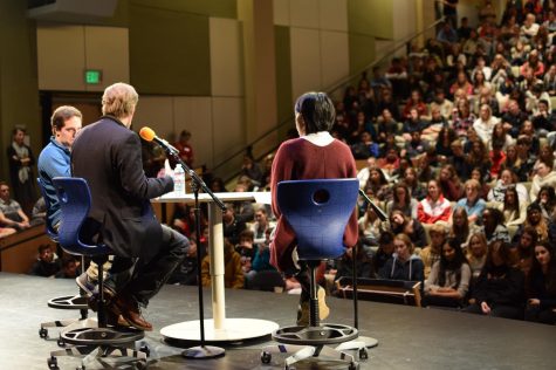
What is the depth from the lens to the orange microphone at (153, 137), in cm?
359.4
